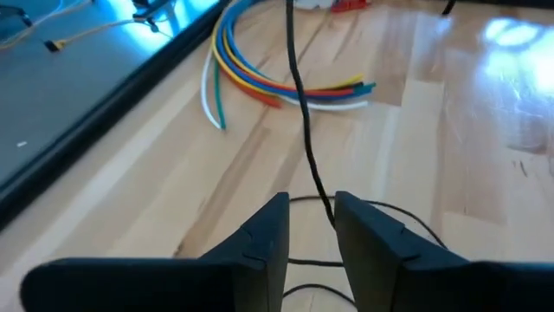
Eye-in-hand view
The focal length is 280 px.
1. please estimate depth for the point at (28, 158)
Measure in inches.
The point at (28, 158) sits about 10 in away.
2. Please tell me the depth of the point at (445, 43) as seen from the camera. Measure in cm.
About 36 cm from the camera.
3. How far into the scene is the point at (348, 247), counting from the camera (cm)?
Close to 8 cm.
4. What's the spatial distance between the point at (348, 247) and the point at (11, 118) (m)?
Approximately 2.17 m.
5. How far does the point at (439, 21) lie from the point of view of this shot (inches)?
Around 15 in.
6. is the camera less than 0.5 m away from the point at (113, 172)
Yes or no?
Yes.
